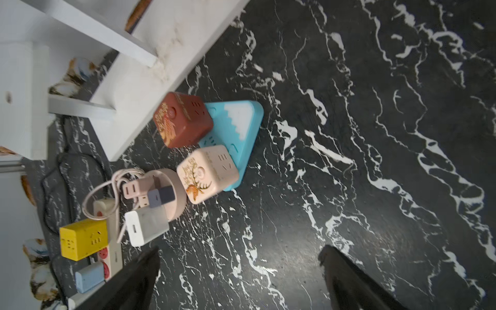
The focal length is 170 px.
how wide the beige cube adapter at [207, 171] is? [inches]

Roughly 3.0 in.

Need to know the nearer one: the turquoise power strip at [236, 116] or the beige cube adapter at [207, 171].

The beige cube adapter.

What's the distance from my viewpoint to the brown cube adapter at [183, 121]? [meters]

Roughly 0.228 m.

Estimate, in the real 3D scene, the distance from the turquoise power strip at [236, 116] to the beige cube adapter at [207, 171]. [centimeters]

Roughly 8.6 cm.

